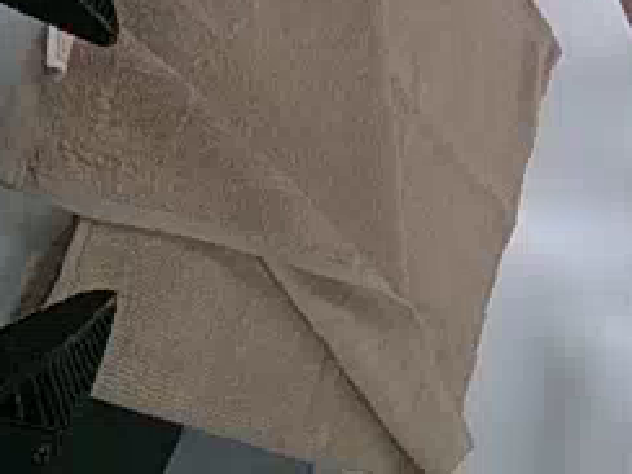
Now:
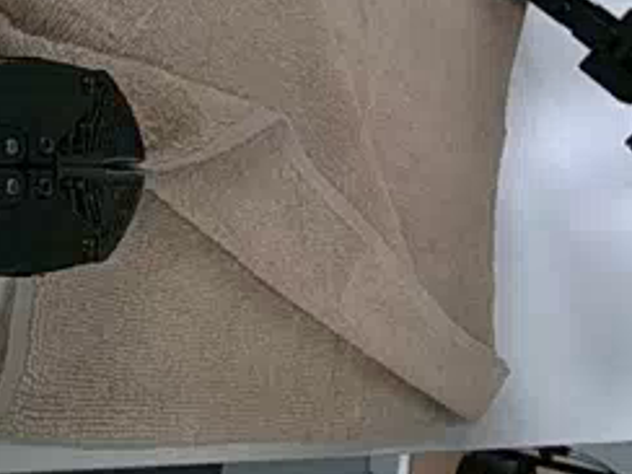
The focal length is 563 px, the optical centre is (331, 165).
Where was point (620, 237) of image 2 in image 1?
[602, 340]
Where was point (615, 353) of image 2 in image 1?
[574, 453]
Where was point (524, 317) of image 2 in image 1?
[498, 392]
